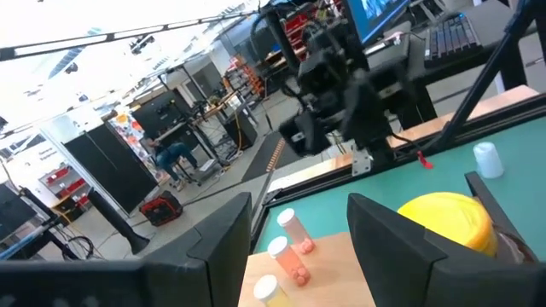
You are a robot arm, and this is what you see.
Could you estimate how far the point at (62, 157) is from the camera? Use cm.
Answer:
414.9 cm.
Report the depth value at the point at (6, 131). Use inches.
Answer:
145.4 in.
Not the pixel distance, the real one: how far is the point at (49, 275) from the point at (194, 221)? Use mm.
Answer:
3663 mm.
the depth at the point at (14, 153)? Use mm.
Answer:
3812 mm.
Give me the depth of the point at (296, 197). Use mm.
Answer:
809 mm.
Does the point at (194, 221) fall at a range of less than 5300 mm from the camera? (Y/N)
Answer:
Y.
